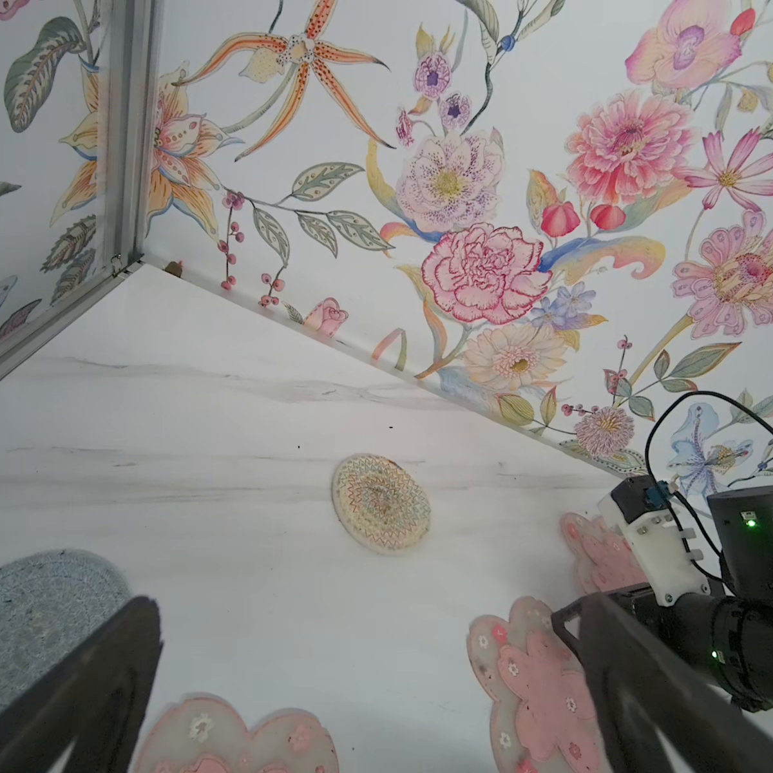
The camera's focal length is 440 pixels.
Tell the distance of the fingers tips to the grey knitted coaster at (19, 643). (in m) Leave out the unit.
0.280
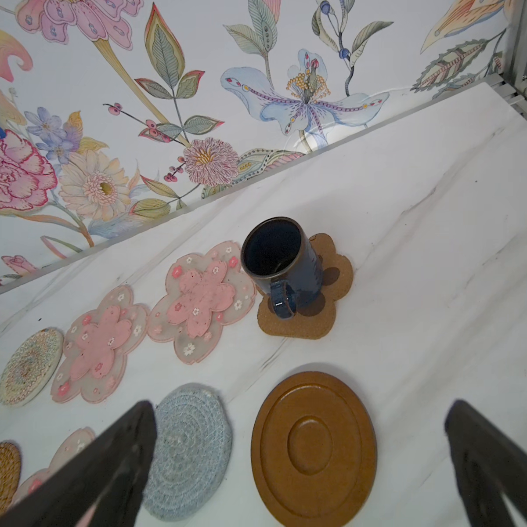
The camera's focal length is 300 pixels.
Tell the distance of the fingers tips to the wooden disc coaster at (313, 447). (in m) Leave out the unit.
0.188
